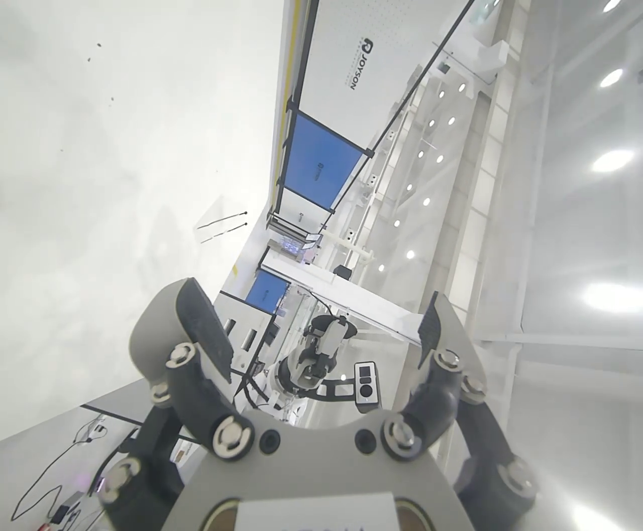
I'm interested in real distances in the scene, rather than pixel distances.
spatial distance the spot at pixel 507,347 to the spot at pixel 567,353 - 0.79 m
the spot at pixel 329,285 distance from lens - 4.03 m
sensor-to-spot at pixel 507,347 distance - 3.75 m
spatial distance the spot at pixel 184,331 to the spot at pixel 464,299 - 5.26 m
